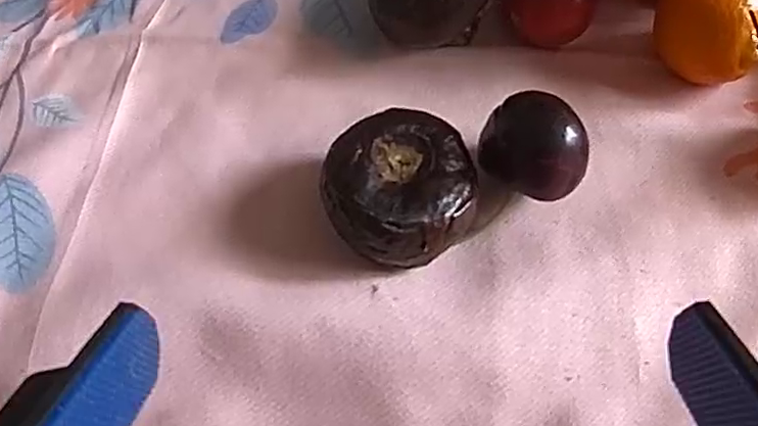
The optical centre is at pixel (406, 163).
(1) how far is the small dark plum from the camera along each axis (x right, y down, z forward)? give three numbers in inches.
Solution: (1.2, 0.2, 6.0)
